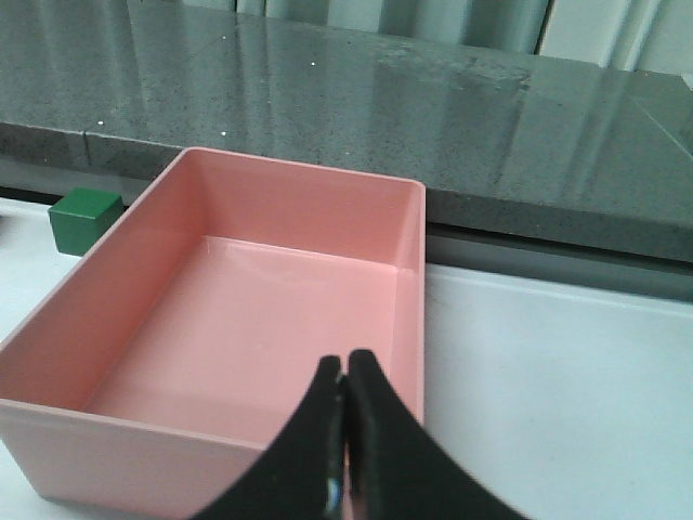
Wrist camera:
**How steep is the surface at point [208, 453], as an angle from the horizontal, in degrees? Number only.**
86

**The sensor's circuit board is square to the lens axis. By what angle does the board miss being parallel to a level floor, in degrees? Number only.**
54

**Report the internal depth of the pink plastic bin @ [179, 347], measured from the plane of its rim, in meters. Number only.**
0.096

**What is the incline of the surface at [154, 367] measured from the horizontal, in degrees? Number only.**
0

